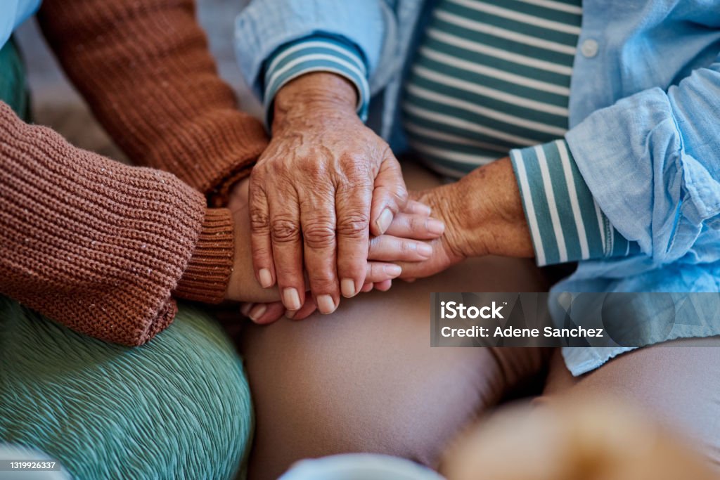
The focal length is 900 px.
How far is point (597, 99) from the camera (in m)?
0.59
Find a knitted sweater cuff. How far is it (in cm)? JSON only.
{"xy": [209, 261], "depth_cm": 55.9}
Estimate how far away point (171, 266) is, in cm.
52.2
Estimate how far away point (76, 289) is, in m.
0.51
